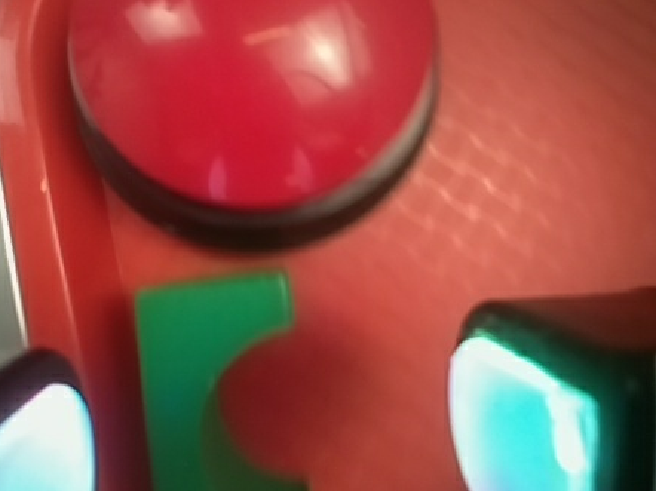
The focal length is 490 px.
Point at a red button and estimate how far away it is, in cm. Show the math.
Pixel: (253, 11)
Edge pixels: (70, 38), (434, 38)
Apparent size = 434 - 70 = 364 px
Real size ≈ 7.0 cm
Depth = focal length × real size / apparent size = 490 × 7.0 / 364 = 9.4 cm
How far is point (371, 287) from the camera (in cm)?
11.6
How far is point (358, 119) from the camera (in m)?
0.090
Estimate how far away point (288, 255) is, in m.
0.116
